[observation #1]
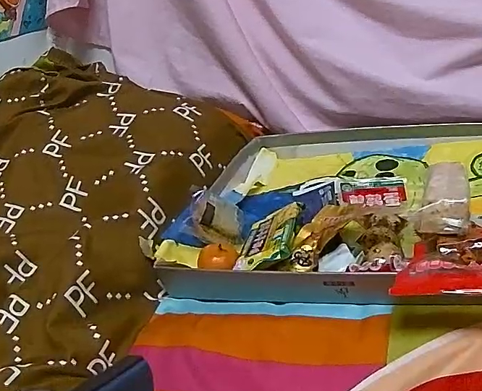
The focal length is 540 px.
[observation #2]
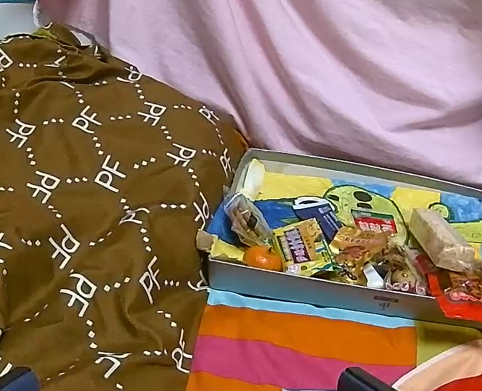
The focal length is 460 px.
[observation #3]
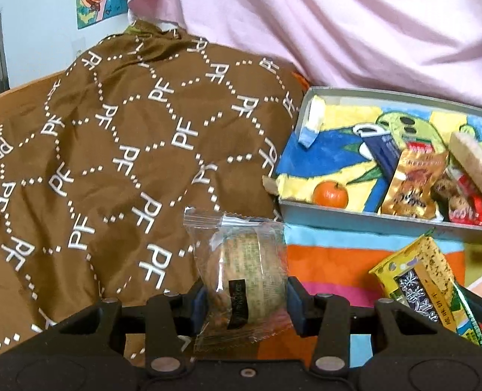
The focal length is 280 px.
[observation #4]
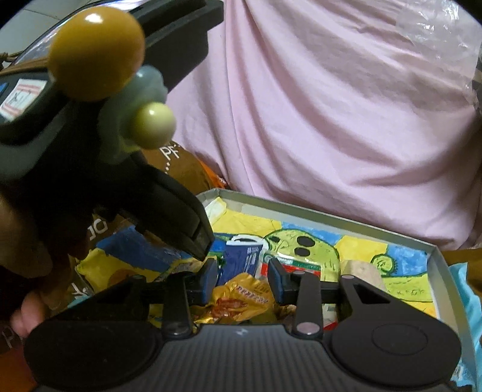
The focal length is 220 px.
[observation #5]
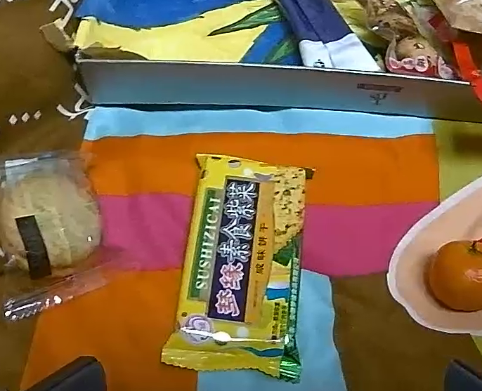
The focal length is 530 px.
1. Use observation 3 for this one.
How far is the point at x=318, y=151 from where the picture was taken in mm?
356 millimeters.
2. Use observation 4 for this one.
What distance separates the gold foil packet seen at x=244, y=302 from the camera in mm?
152 millimeters.
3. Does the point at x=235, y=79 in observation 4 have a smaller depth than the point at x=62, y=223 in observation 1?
Yes.
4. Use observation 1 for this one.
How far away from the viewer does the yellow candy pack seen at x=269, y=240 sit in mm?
446 millimeters.
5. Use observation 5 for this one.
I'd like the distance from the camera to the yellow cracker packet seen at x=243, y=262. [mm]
230 millimeters.
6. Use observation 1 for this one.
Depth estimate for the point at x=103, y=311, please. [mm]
434 millimeters.
